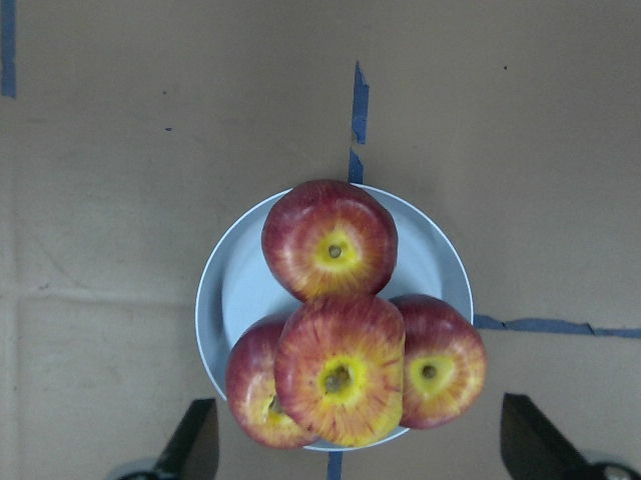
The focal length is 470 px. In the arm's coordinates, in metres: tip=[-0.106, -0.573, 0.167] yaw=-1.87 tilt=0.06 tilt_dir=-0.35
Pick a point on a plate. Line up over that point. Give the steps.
Plate: pixel (238, 290)
Spot straight below the gripper: (350, 371)
Offset right in the image: about -0.070 m
Offset up in the image: about 0.017 m
Image right, in the arm's axes = (cos(yaw), sin(yaw)) = (cos(-1.87), sin(-1.87)) = (-0.295, -0.956)
Image up, in the arm's axes = (-sin(yaw), cos(yaw)) = (0.956, -0.295)
Move = offset right * image right + offset up * image up = -0.070 * (-0.295, -0.956) + 0.017 * (0.956, -0.295) = (0.037, 0.062) m
New position = tip + move = (-0.106, -0.573) + (0.037, 0.062) = (-0.069, -0.511) m
Length of the move = sqrt(0.037^2 + 0.062^2) = 0.072 m
Already lined up (within 0.02 m)? 0.072 >= 0.02, so no
